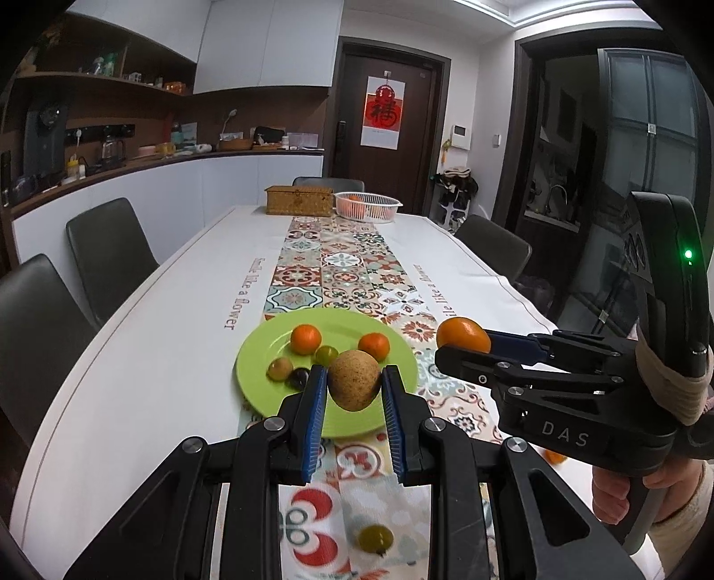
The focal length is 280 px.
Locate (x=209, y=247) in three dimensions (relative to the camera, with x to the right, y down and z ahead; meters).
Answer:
(-0.382, -0.147, 0.644)

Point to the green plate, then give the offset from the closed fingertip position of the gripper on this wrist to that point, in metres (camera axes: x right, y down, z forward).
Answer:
(255, 357), offset (-0.119, 0.031, 0.181)

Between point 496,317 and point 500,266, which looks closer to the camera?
point 496,317

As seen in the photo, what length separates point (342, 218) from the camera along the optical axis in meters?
0.986

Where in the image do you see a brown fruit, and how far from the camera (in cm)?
(355, 379), 11.0 cm

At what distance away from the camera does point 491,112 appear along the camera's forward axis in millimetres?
1563

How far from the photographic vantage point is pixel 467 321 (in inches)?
6.24

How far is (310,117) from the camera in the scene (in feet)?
5.682

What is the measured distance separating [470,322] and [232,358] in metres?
0.289

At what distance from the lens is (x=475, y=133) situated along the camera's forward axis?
183.7 cm

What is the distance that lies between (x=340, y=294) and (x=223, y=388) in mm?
276

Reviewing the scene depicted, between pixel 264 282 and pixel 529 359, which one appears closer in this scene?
pixel 529 359

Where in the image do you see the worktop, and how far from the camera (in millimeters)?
[147,357], 297 millimeters

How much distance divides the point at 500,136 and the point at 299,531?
2252 millimetres

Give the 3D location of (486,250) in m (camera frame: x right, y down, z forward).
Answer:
(0.416, -0.166, 0.781)

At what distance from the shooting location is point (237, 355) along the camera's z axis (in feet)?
1.093

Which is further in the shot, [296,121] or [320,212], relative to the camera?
[296,121]

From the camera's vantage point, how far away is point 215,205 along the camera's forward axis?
1.724 m

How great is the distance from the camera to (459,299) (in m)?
0.534

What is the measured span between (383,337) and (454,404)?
0.122 metres
